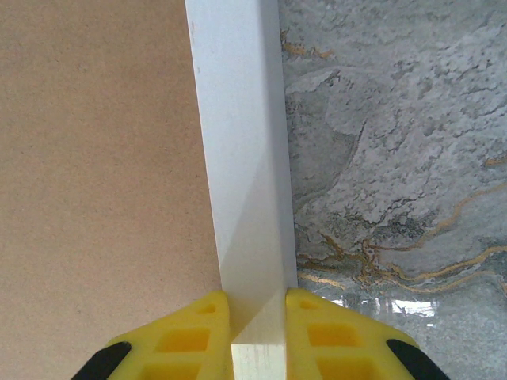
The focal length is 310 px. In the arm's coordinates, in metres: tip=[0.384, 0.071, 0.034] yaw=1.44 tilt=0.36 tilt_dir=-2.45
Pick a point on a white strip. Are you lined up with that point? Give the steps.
White strip: pixel (234, 35)
Going straight down, the gripper lands at: (258, 307)
Error right in the image ≈ -0.004 m
Error up in the image ≈ 0.076 m
Image right, in the arm's axes = (cos(yaw), sin(yaw)) = (cos(1.44), sin(1.44)) = (0.130, 0.991)
Image up, in the arm's axes = (-sin(yaw), cos(yaw)) = (-0.991, 0.130)
Move = error right * image right + error up * image up = -0.004 * (0.130, 0.991) + 0.076 * (-0.991, 0.130) = (-0.076, 0.006) m
Goal = tip + move = (0.384, 0.071) + (-0.076, 0.006) = (0.308, 0.077) m
Distance to move = sqrt((-0.076)^2 + 0.006^2) = 0.076 m
Lined up (within 0.02 m)? 0.076 >= 0.02, so no
